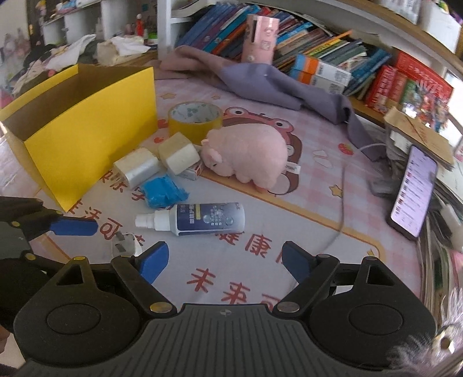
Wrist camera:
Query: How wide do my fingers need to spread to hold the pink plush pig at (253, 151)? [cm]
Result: Roughly 7 cm.
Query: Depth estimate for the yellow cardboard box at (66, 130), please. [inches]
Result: Roughly 7 in.
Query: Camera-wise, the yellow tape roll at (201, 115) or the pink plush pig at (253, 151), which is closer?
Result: The pink plush pig.
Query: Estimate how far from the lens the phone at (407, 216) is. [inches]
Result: Roughly 10 in.
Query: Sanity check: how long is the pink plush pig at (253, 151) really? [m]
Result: Roughly 0.10 m.
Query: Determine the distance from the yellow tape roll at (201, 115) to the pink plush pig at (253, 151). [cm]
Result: Roughly 17 cm.
